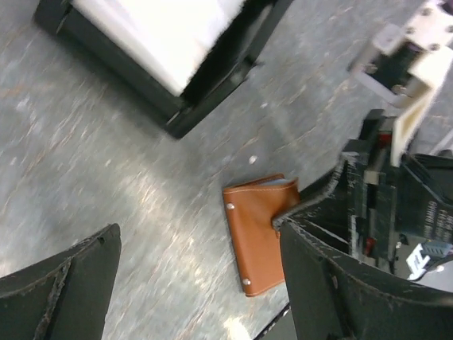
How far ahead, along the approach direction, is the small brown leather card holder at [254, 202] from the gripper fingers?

0.094 metres

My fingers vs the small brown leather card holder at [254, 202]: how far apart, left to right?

right: 0.049 metres

